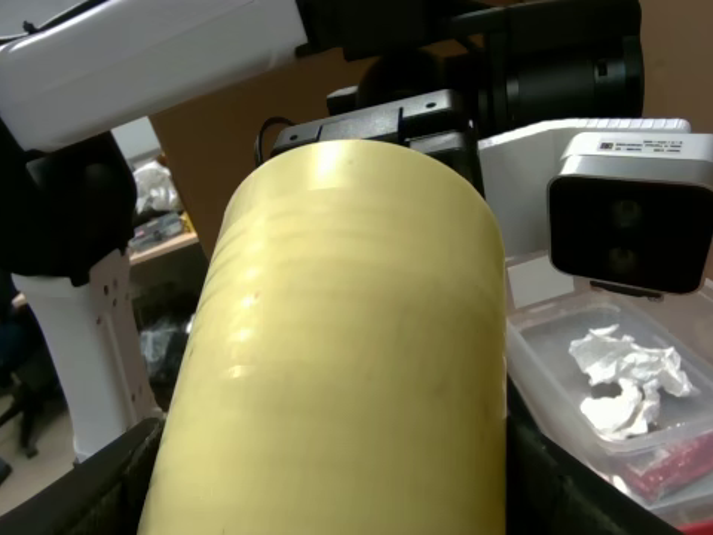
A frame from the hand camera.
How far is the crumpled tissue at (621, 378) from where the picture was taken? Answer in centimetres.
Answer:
50.1 centimetres
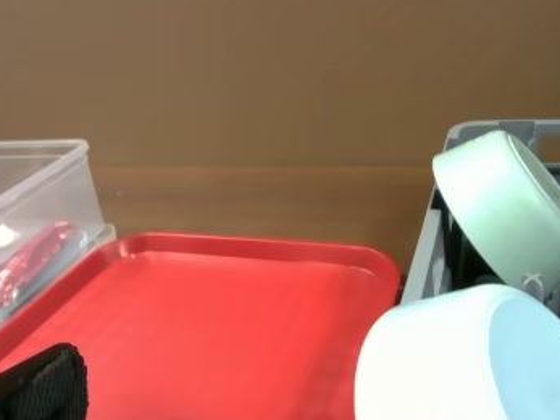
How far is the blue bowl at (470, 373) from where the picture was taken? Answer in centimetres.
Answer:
17.3 centimetres
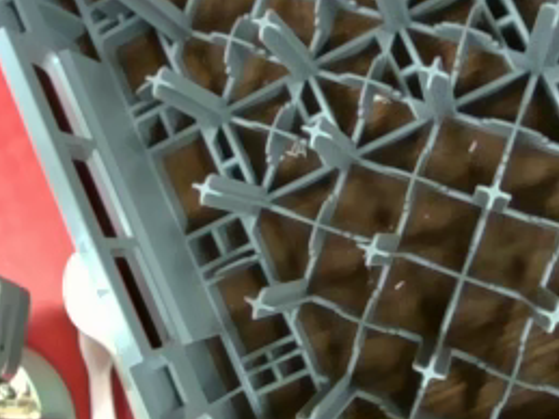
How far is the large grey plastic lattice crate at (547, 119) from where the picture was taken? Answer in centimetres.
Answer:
34.3 centimetres
